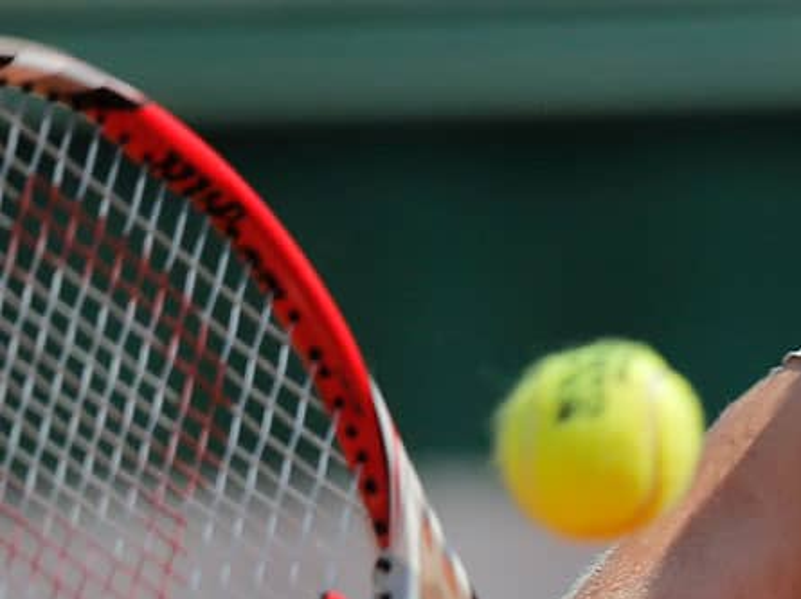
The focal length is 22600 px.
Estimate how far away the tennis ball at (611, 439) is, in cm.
836.5
